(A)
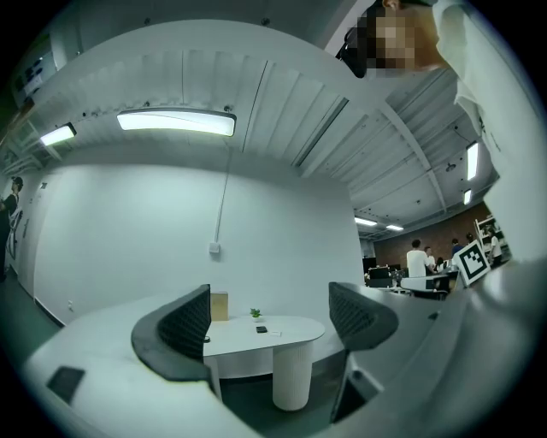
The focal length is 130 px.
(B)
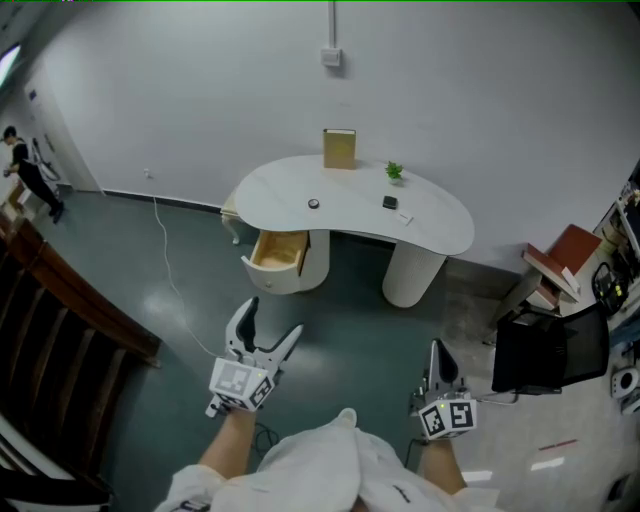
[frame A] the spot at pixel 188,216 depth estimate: 1.09 m.
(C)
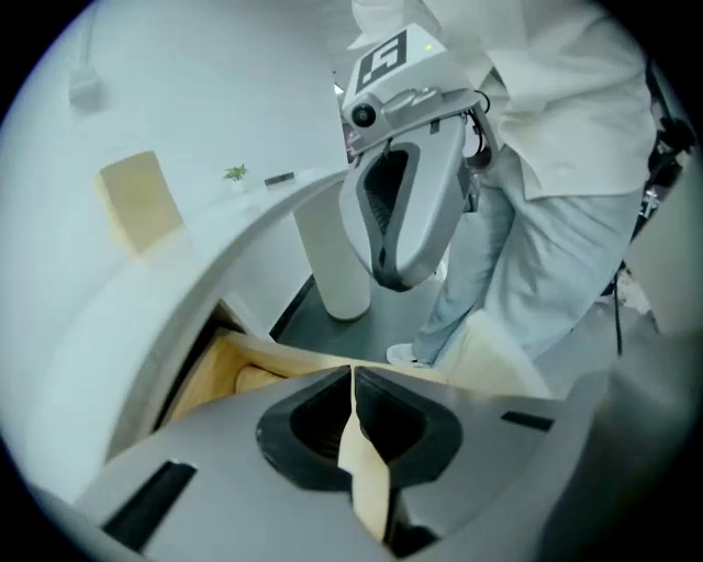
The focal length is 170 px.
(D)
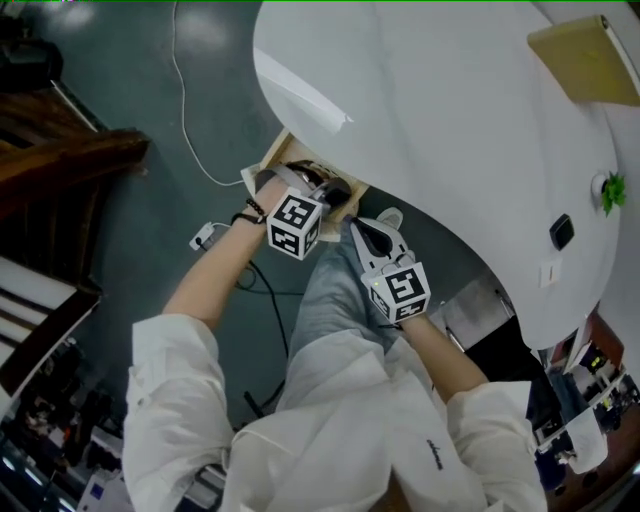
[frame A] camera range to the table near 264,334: 0.64 m.
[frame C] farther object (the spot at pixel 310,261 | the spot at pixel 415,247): The spot at pixel 310,261.
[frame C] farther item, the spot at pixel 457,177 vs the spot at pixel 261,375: The spot at pixel 261,375.
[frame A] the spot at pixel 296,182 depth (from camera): 1.67 m.
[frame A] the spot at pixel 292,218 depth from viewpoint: 1.46 m.
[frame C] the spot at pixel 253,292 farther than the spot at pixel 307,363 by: 0.61 m.
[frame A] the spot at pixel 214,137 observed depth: 1.32 m.
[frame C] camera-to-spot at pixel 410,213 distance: 0.07 m.
